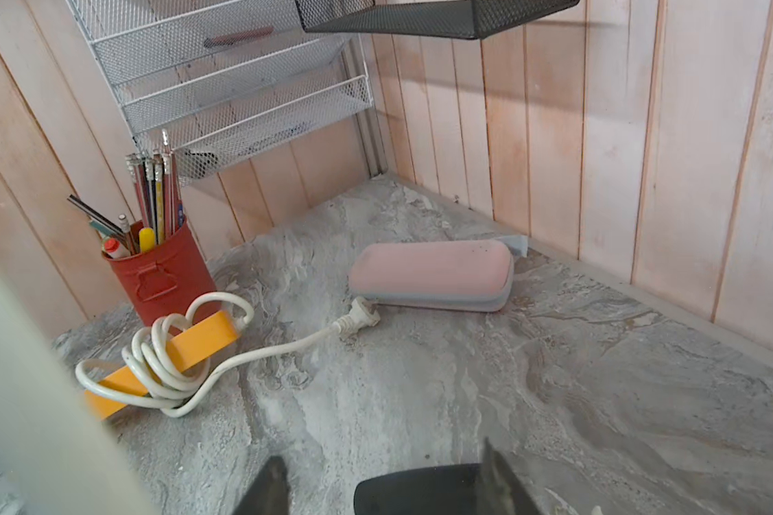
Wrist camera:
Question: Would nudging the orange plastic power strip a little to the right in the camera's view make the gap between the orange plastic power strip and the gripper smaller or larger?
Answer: Smaller.

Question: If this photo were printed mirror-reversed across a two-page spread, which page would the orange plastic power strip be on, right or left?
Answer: Right.

